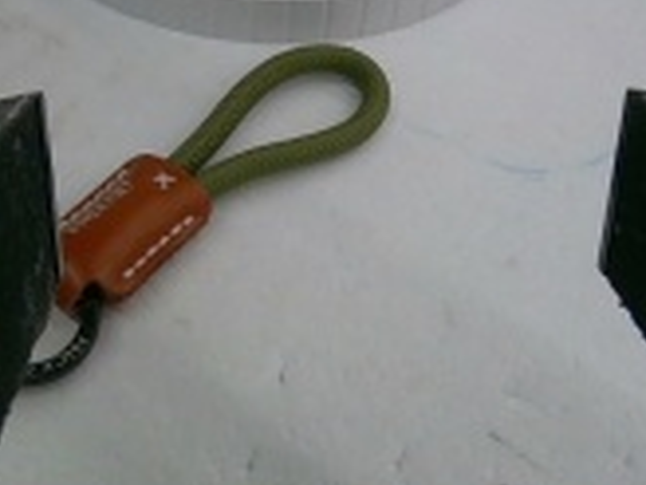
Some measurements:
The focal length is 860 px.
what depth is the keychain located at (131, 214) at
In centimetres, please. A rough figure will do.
18 cm
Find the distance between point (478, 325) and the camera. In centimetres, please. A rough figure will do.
19 cm
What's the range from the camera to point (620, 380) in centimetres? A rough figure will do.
18 cm
